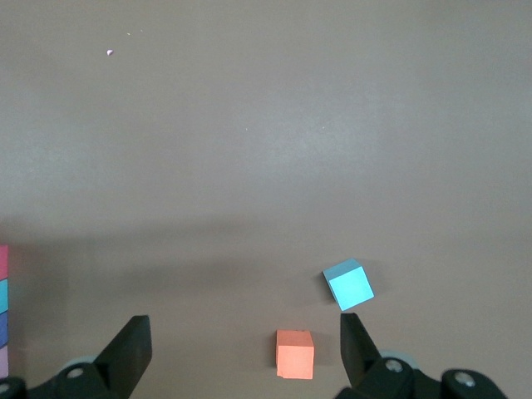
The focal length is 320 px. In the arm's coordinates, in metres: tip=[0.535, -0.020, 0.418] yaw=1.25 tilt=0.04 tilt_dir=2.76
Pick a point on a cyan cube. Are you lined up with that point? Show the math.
Cyan cube: pixel (346, 278)
Spot straight below the gripper: (259, 216)
Error right in the image ≈ 0.145 m
Error up in the image ≈ -0.100 m
Image right, in the arm's axes = (cos(yaw), sin(yaw)) = (cos(1.25), sin(1.25)) = (0.315, 0.949)
Image up, in the arm's axes = (-sin(yaw), cos(yaw)) = (-0.949, 0.315)
Move = error right * image right + error up * image up = 0.145 * (0.315, 0.949) + (-0.100) * (-0.949, 0.315) = (0.141, 0.106) m
Target = tip + move = (0.535, -0.020) + (0.141, 0.106) = (0.676, 0.086) m
Length of the move = sqrt(0.141^2 + 0.106^2) = 0.176 m
Lined up (within 0.02 m)? 0.176 >= 0.02, so no
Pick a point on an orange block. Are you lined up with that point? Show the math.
Orange block: pixel (294, 352)
Spot straight below the gripper: (259, 216)
Error right in the image ≈ 0.057 m
Error up in the image ≈ -0.233 m
Image right, in the arm's axes = (cos(yaw), sin(yaw)) = (cos(1.25), sin(1.25)) = (0.315, 0.949)
Image up, in the arm's axes = (-sin(yaw), cos(yaw)) = (-0.949, 0.315)
Move = error right * image right + error up * image up = 0.057 * (0.315, 0.949) + (-0.233) * (-0.949, 0.315) = (0.239, -0.019) m
Target = tip + move = (0.535, -0.020) + (0.239, -0.019) = (0.774, -0.039) m
Length of the move = sqrt(0.239^2 + (-0.019)^2) = 0.240 m
Lined up (within 0.02 m)? 0.240 >= 0.02, so no
